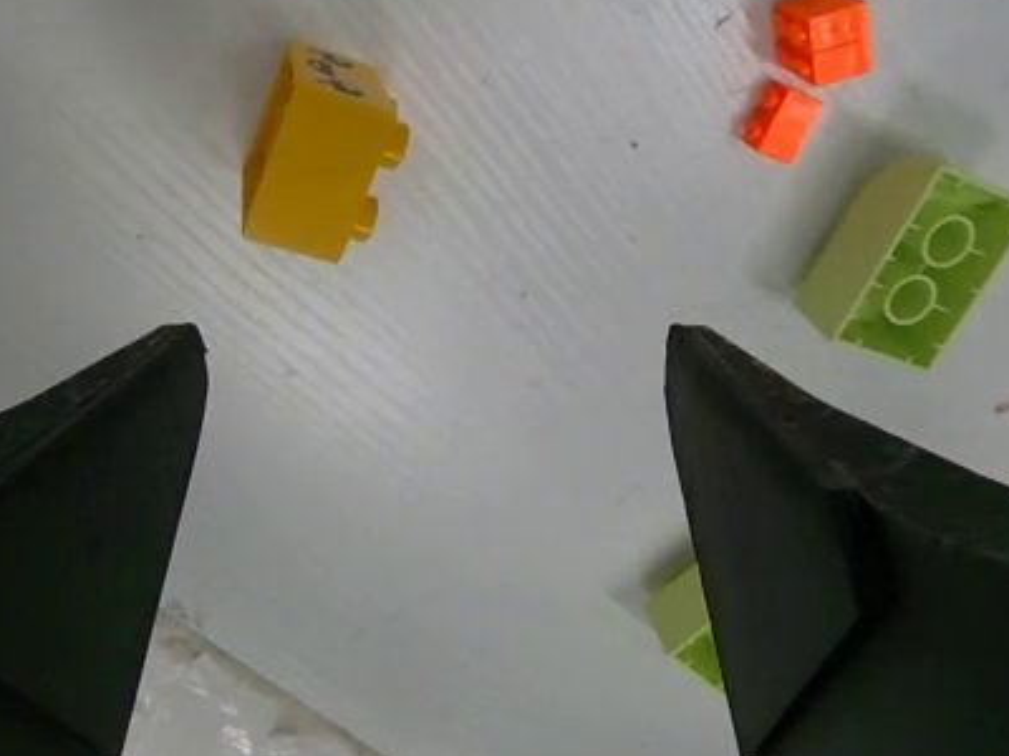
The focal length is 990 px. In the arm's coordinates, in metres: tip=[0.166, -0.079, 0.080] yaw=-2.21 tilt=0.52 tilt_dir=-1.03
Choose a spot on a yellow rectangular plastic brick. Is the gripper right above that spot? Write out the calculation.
Yellow rectangular plastic brick: at (321, 154)
Going straight down, the gripper lands at: (383, 228)
Offset right in the image ≈ -0.011 m
Offset up in the image ≈ 0.017 m
Image right, in the arm's axes = (cos(yaw), sin(yaw)) = (cos(-2.21), sin(-2.21)) = (-0.597, -0.803)
Image up, in the arm's axes = (-sin(yaw), cos(yaw)) = (0.803, -0.597)
Move = offset right × image right + offset up × image up = -0.011 × (-0.597, -0.803) + 0.017 × (0.803, -0.597) = (0.020, -0.001) m
Target = tip + move = (0.166, -0.079) + (0.020, -0.001) = (0.186, -0.080) m
Length of the move = √(0.020² + (-0.001)²) = 0.02002 m
Lined up (within 0.02 m)? 0.02002 ≥ 0.02, so no
